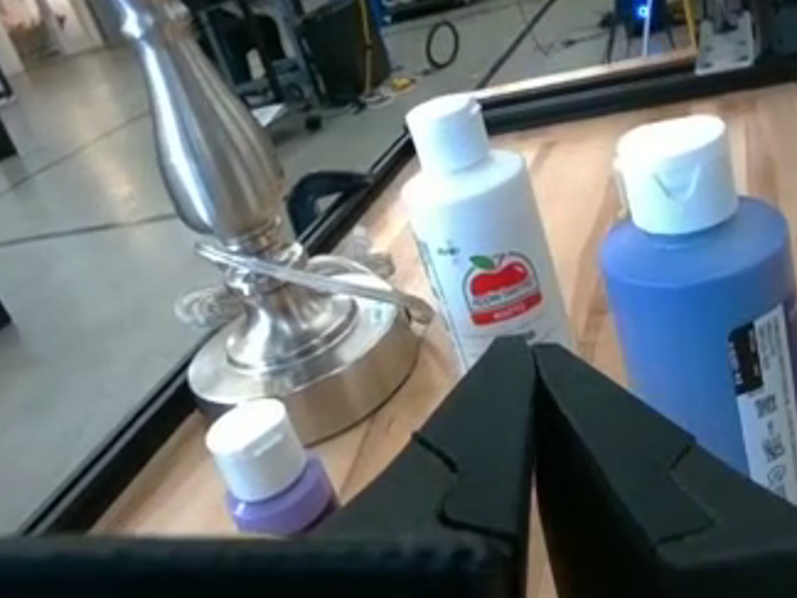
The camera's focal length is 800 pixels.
**If the white cap at <672, 153> is towed to the right on screen, is it being pulled toward the smaller bottle at <271, 473>? Return JSON.**
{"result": "no"}

**In the camera image, does the white cap at <672, 153> fail to be on the gripper's left? Return JSON.**
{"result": "yes"}

**Loading items starting from the right side of the image, is the blue bottle at <692, 259> loaded before or after the smaller bottle at <271, 473>? Return JSON.**
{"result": "before"}

**If the blue bottle at <692, 259> swapped spots with whatever lies at the centre of the frame, would the blue bottle at <692, 259> head left or right? Return JSON.**
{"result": "left"}

**Compared with the white cap at <672, 153>, does the smaller bottle at <271, 473> have more room between it and the photo's top edge? Return JSON.**
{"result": "yes"}

